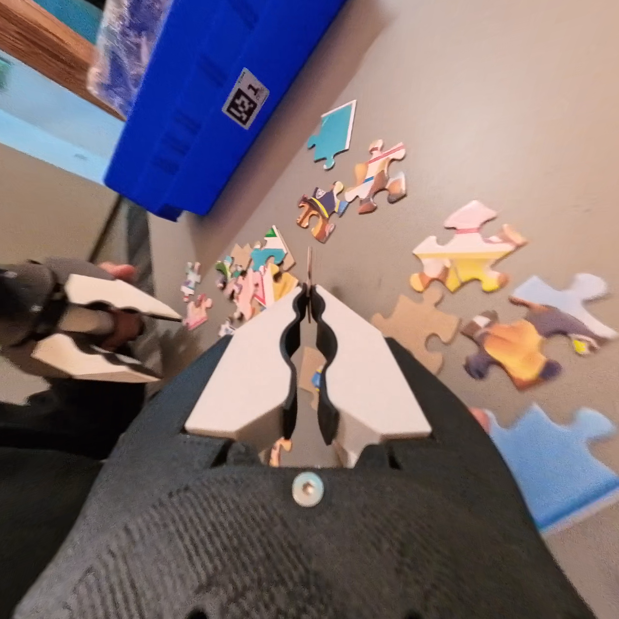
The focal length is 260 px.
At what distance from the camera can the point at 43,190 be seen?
3.093 m

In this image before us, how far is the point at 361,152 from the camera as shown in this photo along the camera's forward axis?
185 millimetres

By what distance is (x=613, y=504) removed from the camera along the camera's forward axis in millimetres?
91

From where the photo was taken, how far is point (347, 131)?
0.196 metres

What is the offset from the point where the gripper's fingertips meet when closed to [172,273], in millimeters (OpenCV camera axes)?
(-192, -36, 211)

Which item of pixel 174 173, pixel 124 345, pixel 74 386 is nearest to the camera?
pixel 174 173

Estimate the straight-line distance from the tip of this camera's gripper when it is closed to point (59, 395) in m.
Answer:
0.437

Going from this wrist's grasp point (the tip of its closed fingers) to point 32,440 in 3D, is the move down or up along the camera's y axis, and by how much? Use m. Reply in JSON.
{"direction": "down", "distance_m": 0.194}

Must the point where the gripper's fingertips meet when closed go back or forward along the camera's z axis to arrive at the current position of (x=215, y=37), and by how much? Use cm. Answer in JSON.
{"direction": "forward", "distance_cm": 4.9}

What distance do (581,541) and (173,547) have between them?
139 millimetres

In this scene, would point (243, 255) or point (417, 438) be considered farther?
point (243, 255)

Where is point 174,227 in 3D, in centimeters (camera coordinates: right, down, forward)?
(-20.0, -12.2, 38.5)

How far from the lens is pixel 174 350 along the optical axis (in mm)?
328

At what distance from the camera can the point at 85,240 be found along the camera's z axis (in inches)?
147.58

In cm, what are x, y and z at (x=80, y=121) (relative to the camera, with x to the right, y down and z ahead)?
(-303.2, -249.4, 343.7)

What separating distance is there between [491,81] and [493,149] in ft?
0.130

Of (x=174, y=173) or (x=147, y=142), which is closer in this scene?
(x=147, y=142)

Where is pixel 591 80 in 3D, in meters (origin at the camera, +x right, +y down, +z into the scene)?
(0.121, -0.099, 0.112)

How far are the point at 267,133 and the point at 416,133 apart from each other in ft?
0.539

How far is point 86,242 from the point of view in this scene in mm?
3779

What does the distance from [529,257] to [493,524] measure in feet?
0.370

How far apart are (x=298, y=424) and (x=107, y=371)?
15.8 centimetres

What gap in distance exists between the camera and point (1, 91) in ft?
9.459

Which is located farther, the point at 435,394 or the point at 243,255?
the point at 243,255

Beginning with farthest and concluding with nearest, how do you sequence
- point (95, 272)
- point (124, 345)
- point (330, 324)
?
point (124, 345) > point (95, 272) > point (330, 324)

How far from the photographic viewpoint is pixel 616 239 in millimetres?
100

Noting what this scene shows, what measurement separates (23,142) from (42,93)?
0.955 m
